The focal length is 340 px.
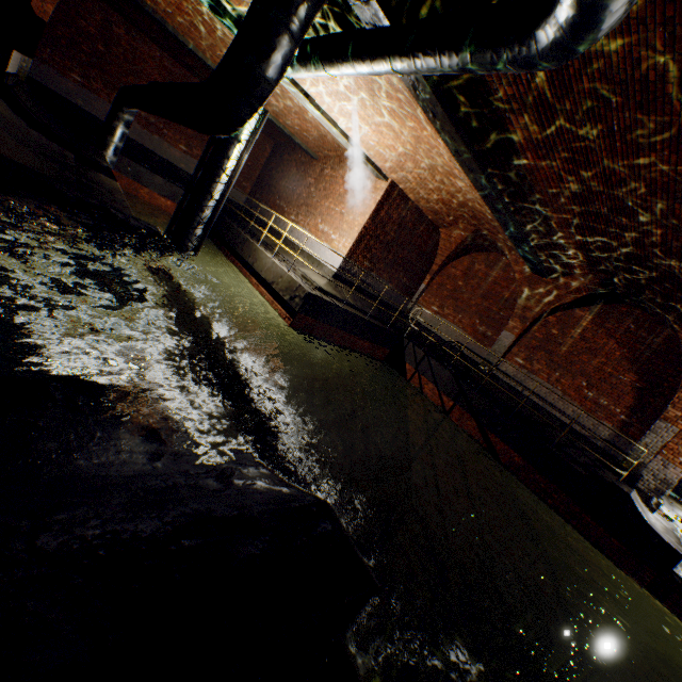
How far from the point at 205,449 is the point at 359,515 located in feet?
32.8

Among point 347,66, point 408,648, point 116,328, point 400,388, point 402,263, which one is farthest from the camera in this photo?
point 402,263

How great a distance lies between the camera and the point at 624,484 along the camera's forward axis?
29.9 feet

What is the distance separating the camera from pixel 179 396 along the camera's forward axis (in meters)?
2.30

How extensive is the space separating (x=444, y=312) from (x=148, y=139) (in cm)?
1559

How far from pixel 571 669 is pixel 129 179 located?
836 inches

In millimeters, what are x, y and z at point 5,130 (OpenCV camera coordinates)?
(-4730, -2970, 4812)

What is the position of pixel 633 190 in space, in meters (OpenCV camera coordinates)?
(4.87, -2.51, 5.68)

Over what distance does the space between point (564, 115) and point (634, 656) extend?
1094 cm

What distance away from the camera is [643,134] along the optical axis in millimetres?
4559

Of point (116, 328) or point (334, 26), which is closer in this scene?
point (116, 328)

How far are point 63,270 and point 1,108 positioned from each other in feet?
17.0

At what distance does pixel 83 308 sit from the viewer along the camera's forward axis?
3176mm

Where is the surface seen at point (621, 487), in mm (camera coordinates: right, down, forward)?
(6716, 3505, 8156)

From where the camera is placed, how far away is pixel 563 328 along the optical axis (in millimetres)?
11703

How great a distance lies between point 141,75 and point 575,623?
77.4 feet

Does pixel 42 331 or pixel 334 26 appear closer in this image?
pixel 42 331

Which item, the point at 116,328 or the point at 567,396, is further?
the point at 567,396

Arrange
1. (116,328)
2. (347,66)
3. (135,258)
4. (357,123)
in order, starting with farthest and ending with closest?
(357,123) > (347,66) > (135,258) > (116,328)

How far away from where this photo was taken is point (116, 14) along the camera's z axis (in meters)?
13.2

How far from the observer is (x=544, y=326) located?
12109 millimetres

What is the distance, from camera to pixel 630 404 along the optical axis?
33.0 feet

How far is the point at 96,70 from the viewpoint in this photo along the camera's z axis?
13.7 m
